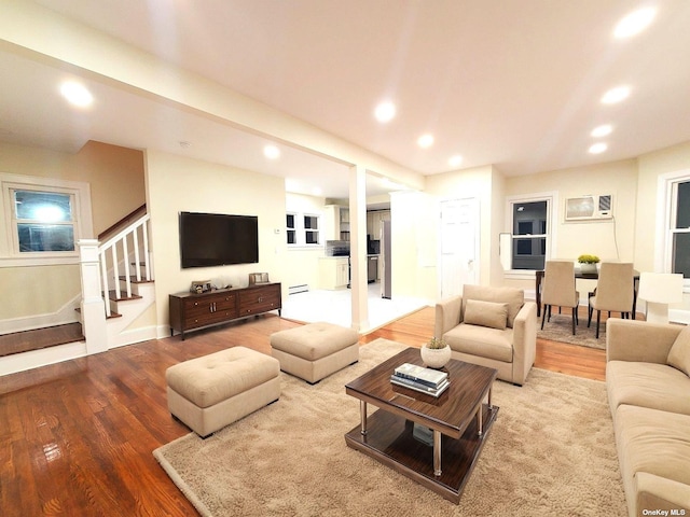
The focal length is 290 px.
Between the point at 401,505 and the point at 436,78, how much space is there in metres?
2.99

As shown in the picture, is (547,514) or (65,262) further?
(65,262)

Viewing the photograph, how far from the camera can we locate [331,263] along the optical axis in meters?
8.00

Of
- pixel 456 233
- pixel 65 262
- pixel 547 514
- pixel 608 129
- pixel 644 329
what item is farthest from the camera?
pixel 456 233

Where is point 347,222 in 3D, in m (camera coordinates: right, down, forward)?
(0.08, -1.14, 9.25)

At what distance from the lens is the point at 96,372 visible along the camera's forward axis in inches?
120

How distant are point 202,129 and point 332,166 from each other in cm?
220

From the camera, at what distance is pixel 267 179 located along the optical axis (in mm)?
5648

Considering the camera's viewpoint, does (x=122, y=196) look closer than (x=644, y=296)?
No

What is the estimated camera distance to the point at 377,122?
338 cm

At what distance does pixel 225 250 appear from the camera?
497 centimetres

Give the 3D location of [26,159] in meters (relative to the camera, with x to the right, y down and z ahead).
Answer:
(-4.36, -1.35, 4.02)

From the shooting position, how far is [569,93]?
2764mm

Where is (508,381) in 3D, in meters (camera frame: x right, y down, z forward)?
(1.47, 1.11, 2.64)

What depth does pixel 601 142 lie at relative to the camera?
166 inches

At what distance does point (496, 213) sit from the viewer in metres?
5.69

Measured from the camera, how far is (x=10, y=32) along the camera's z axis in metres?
1.64

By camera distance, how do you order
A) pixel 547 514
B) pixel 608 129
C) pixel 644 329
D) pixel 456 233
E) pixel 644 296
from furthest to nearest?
pixel 456 233 → pixel 608 129 → pixel 644 296 → pixel 644 329 → pixel 547 514

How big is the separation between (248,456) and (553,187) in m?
6.80

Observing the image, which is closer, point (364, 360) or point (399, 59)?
point (399, 59)

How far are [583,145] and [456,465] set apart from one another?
4.87 metres

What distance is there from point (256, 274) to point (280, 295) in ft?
1.92

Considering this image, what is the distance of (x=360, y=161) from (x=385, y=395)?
3369mm
